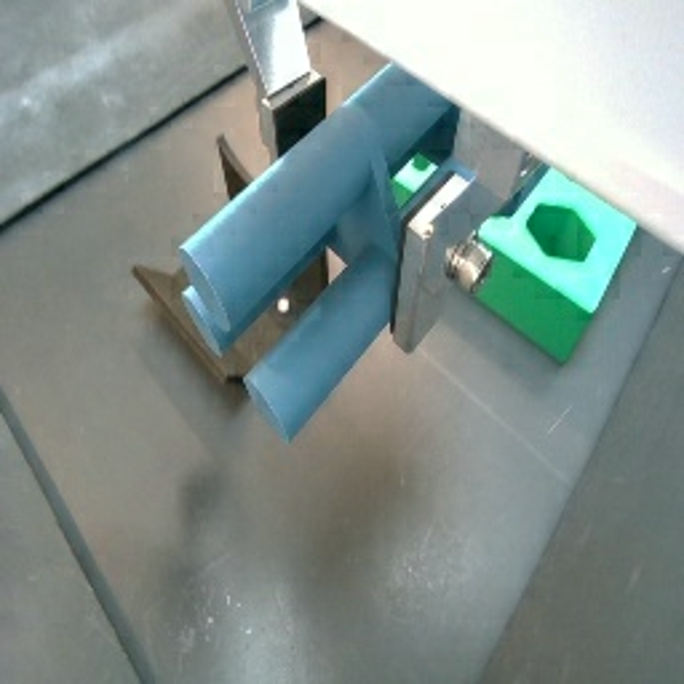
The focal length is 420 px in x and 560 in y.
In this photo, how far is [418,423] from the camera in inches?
12.09

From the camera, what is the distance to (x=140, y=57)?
46.8 cm

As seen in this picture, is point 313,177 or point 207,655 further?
point 207,655

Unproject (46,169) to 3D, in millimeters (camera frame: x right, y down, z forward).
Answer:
(-294, -132, 422)

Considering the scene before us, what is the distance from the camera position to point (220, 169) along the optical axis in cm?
44.5

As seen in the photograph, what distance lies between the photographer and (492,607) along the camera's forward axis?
0.251 meters

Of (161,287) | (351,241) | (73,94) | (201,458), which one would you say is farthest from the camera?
(73,94)

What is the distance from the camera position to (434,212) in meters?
0.106

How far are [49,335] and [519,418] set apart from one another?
385mm

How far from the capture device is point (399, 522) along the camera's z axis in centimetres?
27.5

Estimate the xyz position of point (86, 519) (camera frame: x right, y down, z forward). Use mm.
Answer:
(-168, 90, 280)

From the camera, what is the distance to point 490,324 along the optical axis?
1.135ft

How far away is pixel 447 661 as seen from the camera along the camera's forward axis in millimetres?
239

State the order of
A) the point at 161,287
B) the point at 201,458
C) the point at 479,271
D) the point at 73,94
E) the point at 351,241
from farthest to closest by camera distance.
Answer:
the point at 73,94 → the point at 161,287 → the point at 201,458 → the point at 351,241 → the point at 479,271

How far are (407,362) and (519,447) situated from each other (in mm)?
94

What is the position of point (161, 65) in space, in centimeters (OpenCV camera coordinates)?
(-20.0, -24.1, 47.9)

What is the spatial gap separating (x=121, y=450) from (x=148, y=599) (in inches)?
3.37

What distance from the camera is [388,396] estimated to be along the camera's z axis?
318mm

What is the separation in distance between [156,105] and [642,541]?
0.531 meters

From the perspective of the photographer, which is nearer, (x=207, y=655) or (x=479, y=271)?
(x=479, y=271)

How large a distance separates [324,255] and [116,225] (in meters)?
0.230

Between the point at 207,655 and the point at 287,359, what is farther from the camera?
the point at 207,655

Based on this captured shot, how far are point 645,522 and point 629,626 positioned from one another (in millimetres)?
51
